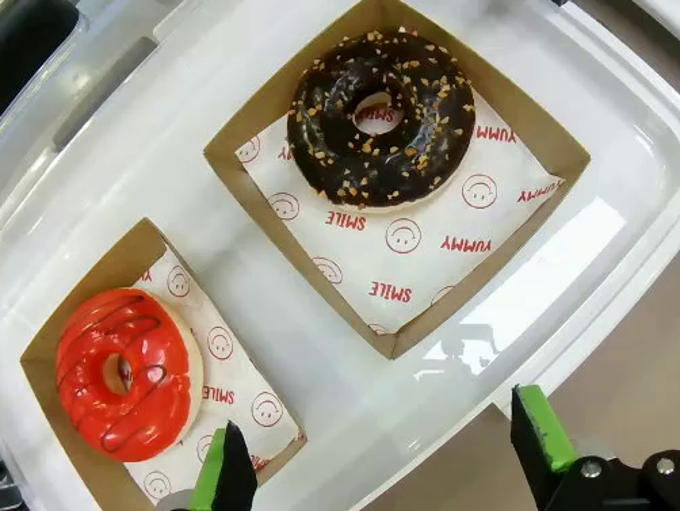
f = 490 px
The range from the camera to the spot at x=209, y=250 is 26.2 cm.
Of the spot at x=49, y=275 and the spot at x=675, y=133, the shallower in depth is the spot at x=675, y=133.
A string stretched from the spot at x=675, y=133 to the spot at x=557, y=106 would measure 6.5 cm.
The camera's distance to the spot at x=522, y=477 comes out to 22.0 cm.
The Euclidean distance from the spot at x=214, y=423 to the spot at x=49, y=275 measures 15.3 cm.
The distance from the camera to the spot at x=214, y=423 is 24.6 cm.
